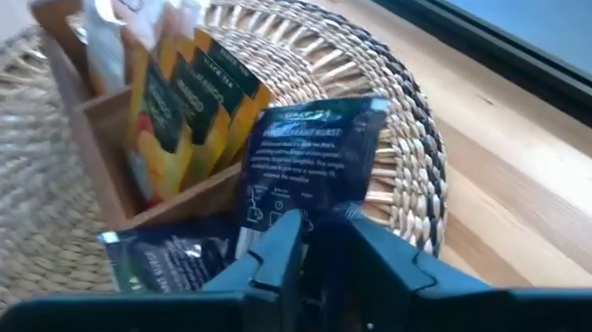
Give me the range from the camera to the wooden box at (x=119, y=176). 15.8 centimetres.
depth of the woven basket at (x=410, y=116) 21.9 centimetres.
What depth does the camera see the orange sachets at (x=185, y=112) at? 15.4 centimetres.
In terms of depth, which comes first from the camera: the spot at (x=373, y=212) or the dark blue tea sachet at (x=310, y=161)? The dark blue tea sachet at (x=310, y=161).
